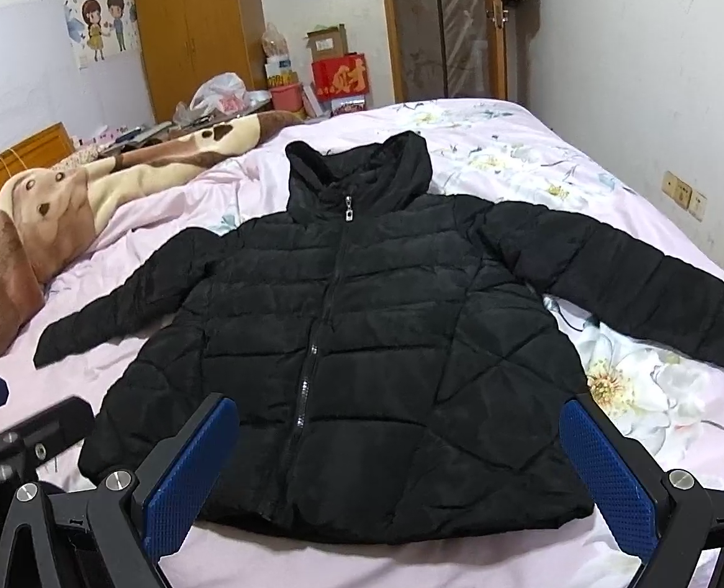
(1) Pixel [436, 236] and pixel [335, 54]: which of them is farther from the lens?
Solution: pixel [335, 54]
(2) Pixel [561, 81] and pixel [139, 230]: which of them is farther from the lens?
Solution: pixel [561, 81]
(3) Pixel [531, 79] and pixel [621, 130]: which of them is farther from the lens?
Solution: pixel [531, 79]
